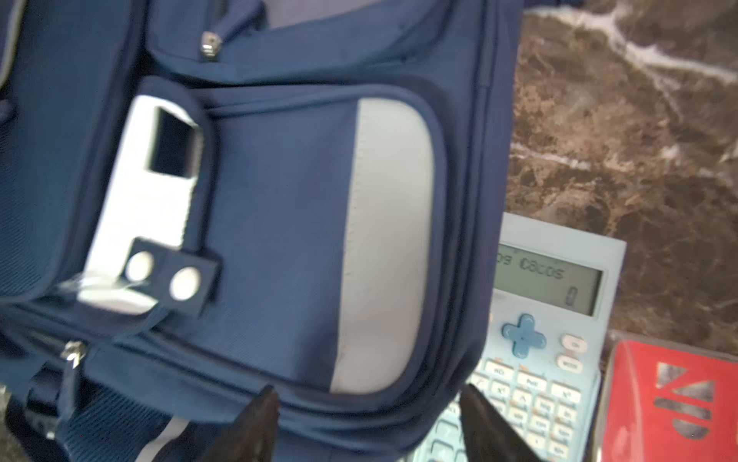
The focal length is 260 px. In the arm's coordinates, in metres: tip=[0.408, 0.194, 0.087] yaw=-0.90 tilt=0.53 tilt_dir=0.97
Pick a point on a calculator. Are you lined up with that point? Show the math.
Calculator: pixel (536, 376)
Going straight down, the gripper lands at: (368, 365)
Gap right in the picture ≈ 0.083 m
Gap up in the picture ≈ -0.020 m
Picture right, in the arm's axes = (cos(yaw), sin(yaw)) = (cos(-0.90), sin(-0.90)) = (0.622, -0.783)
Picture up, in the arm's axes = (-sin(yaw), cos(yaw)) = (0.783, 0.622)
Move = gap right × picture right + gap up × picture up = 0.083 × (0.622, -0.783) + (-0.020) × (0.783, 0.622) = (0.036, -0.077) m
Target = tip + move = (0.408, 0.194) + (0.036, -0.077) = (0.444, 0.117) m
Length of the move = √(0.036² + (-0.077)²) = 0.085 m
Lined up (within 0.02 m)? 0.085 ≥ 0.02, so no
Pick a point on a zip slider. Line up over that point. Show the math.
Zip slider: pixel (239, 18)
Going straight down, the gripper lands at: (368, 365)
Gap right in the picture ≈ -0.069 m
Gap up in the picture ≈ 0.156 m
Picture right, in the arm's axes = (cos(yaw), sin(yaw)) = (cos(-0.90), sin(-0.90)) = (0.622, -0.783)
Picture up, in the arm's axes = (-sin(yaw), cos(yaw)) = (0.783, 0.622)
Move = gap right × picture right + gap up × picture up = -0.069 × (0.622, -0.783) + 0.156 × (0.783, 0.622) = (0.079, 0.151) m
Target = tip + move = (0.408, 0.194) + (0.079, 0.151) = (0.487, 0.345) m
Length of the move = √(0.079² + 0.151²) = 0.170 m
Lined up before moving (within 0.02 m)? 0.170 ≥ 0.02, so no
